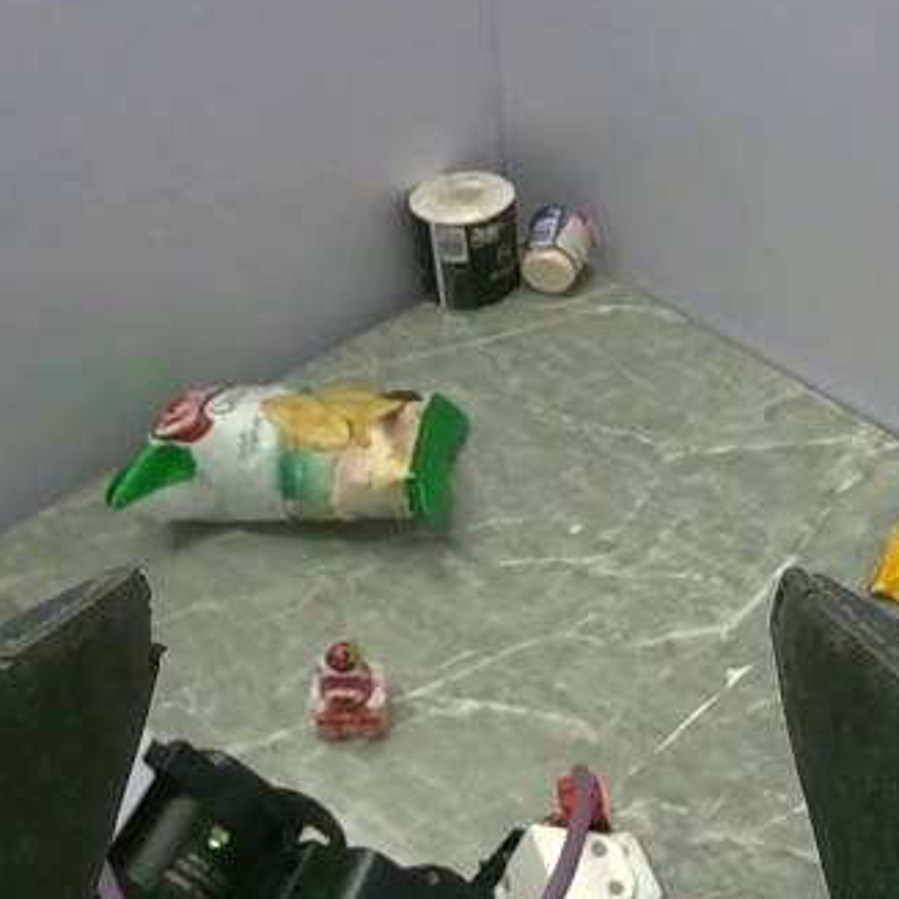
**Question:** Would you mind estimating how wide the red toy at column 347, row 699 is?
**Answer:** About 47 mm.

